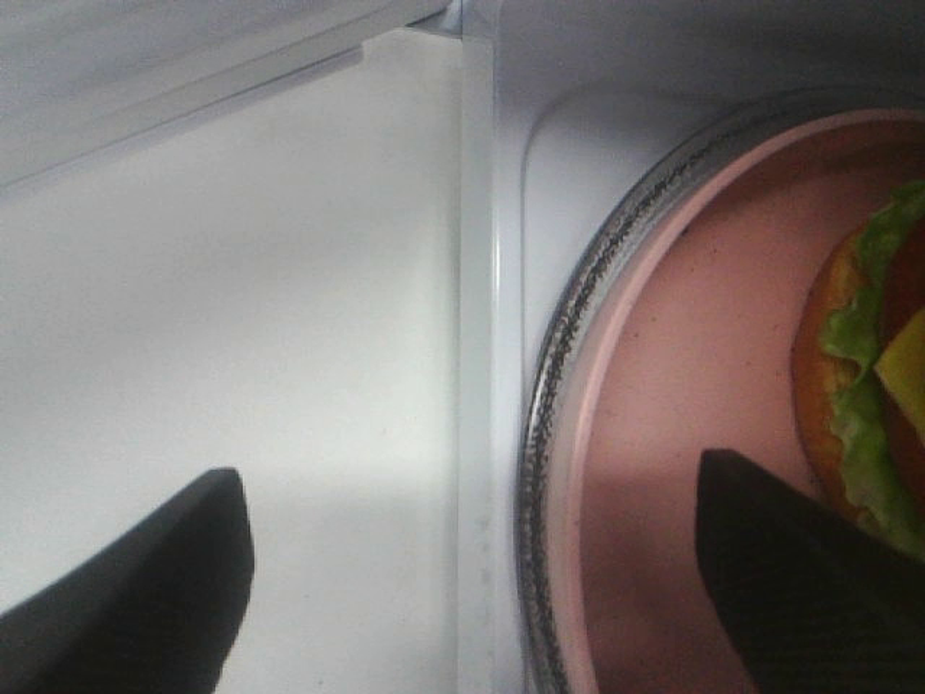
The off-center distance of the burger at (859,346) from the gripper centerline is 89mm right.
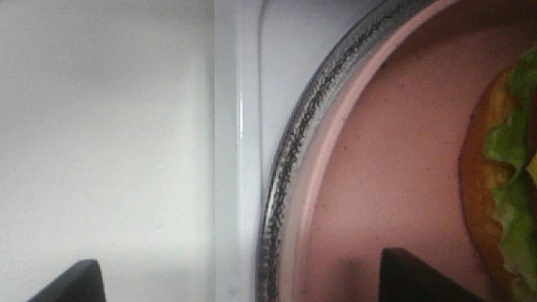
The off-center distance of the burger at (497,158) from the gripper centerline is 78mm right.
